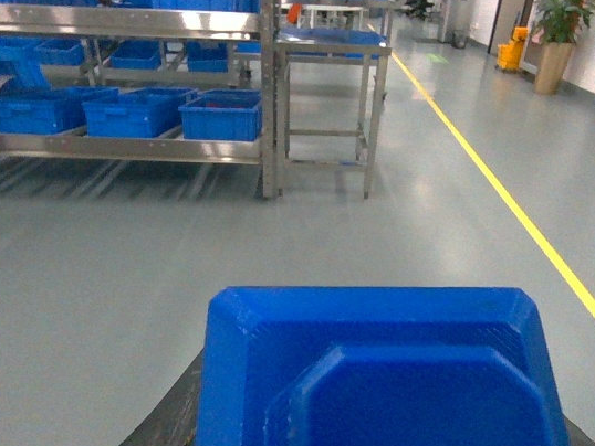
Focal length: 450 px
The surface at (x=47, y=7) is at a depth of 1.82 m.
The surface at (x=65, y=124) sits 2.21 m from the camera.
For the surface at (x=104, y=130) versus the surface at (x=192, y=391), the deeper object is the surface at (x=104, y=130).
